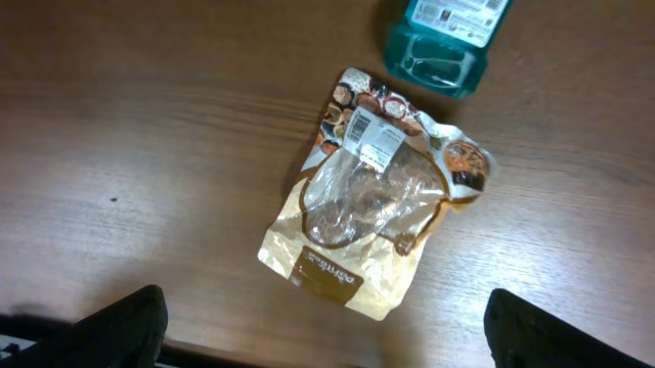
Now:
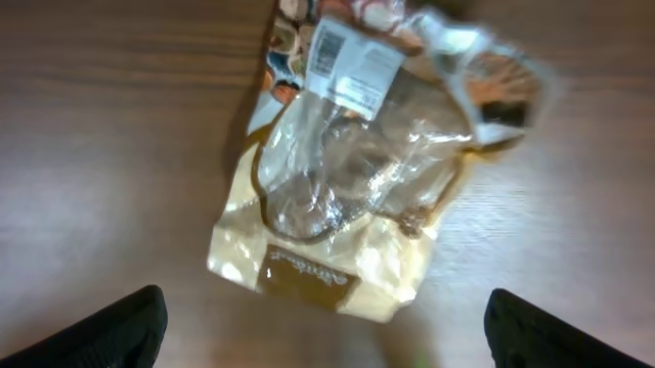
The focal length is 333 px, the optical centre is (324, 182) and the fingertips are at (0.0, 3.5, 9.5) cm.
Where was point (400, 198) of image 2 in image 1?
[396, 226]
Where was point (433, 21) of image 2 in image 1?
[427, 117]
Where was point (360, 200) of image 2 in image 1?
[369, 224]
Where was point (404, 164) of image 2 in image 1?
[400, 203]
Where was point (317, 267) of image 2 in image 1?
[335, 267]
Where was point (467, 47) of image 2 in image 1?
[448, 134]
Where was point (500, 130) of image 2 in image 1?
[465, 190]
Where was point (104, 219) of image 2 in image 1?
[195, 213]
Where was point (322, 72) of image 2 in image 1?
[354, 138]
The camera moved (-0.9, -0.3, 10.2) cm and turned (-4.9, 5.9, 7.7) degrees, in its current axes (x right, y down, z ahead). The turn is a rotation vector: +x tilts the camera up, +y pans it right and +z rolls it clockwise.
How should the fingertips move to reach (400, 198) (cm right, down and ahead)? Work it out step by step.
Same point in image 1: (396, 226)
Lens distortion: small
Without the rotation = (396, 226) rotated by (4.9, -5.9, -7.7) degrees = (364, 189)
Parallax in x = 364 − 400 = -36 px
Pixels from centre = 364 − 324 = 40 px
Depth = (focal length × move right − pixels from centre × move ahead) ÷ parallax = (333 × (-0.9) − 40 × 10.2) ÷ (-36) = (-299.7 − 408) ÷ (-36) = -707.7 ÷ (-36) = 19.7 cm
Right of the camera = (x − centre x) × depth ÷ focal length = (400 − 324) × 19.7 ÷ 333 = 4.5 cm
Down from the camera = (y − centre y) × depth ÷ focal length = (198 − 182) × 19.7 ÷ 333 = 0.9 cm
Offset = (right, down, depth) − fingertips = (4.5, 0.9, 19.7) − (0.0, 3.5, 9.5) = (4.5, -2.6, 10.2) cm
Would closing now pinch that exact spot? no
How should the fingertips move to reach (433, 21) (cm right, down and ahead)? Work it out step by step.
Same point in image 1: (427, 117)
Lens distortion: small
Without the rotation = (427, 117) rotated by (4.9, -5.9, -7.7) degrees = (381, 78)
Parallax in y = 78 − 21 = 57 px
Pixels from centre = 78 − 182 = -104 px
Depth = (focal length × move down − pixels from centre × move ahead) ÷ parallax = (333 × (-0.3) − (-104) × 10.2) ÷ 57 = (-99.9 − (-1060.8)) ÷ 57 = 960.9 ÷ 57 = 16.9 cm
Right of the camera = (x − centre x) × depth ÷ focal length = (433 − 324) × 16.9 ÷ 333 = 5.5 cm
Down from the camera = (y − centre y) × depth ÷ focal length = (21 − 182) × 16.9 ÷ 333 = -8.2 cm
Offset = (right, down, depth) − fingertips = (5.5, -8.2, 16.9) − (0.0, 3.5, 9.5) = (5.5, -11.7, 7.4) cm
Would closing now pinch that exact spot? no
